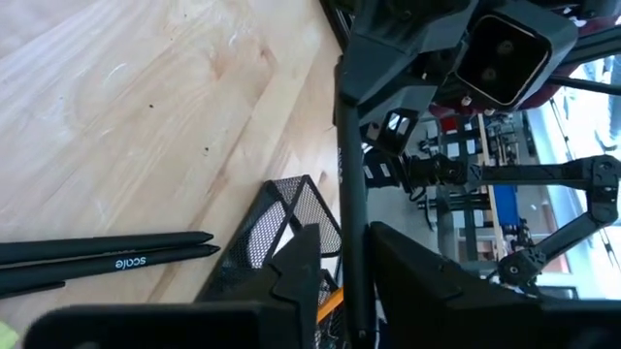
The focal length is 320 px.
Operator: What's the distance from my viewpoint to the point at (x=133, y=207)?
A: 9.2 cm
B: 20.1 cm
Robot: B
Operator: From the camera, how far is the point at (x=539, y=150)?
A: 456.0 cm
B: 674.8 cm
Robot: A
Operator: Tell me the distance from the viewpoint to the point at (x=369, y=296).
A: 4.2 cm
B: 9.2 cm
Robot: B
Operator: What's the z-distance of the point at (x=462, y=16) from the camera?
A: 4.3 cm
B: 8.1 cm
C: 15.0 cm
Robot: C
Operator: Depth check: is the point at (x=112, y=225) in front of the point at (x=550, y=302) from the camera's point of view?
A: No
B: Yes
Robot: A
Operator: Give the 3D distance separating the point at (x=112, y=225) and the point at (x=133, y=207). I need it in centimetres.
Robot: 1.7 cm
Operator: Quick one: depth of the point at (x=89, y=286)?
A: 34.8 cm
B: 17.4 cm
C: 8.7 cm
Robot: B
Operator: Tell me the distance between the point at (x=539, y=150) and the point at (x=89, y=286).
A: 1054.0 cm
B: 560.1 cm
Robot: B
